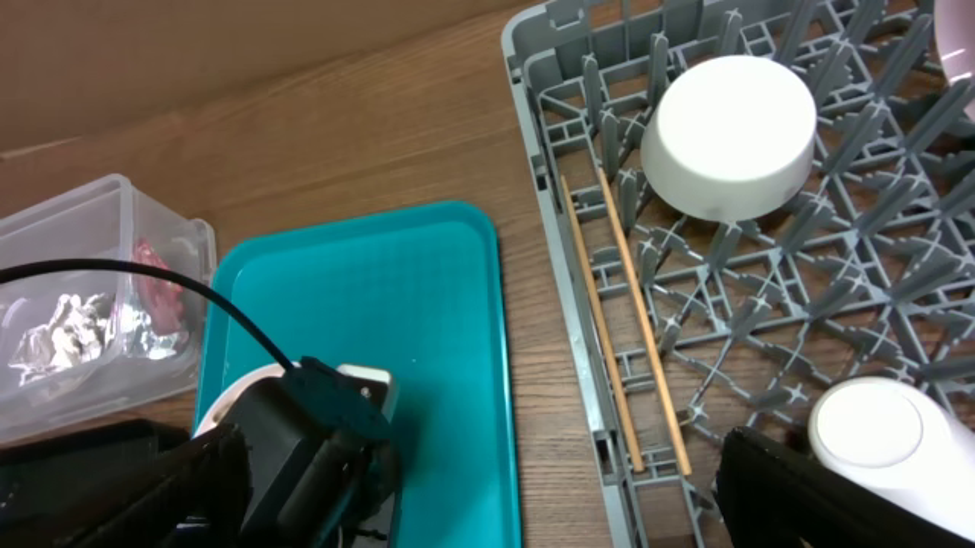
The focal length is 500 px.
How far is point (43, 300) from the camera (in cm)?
58.5
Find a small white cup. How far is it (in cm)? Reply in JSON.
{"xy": [728, 136], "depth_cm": 32.6}
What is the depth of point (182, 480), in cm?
7.4
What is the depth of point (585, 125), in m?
0.445
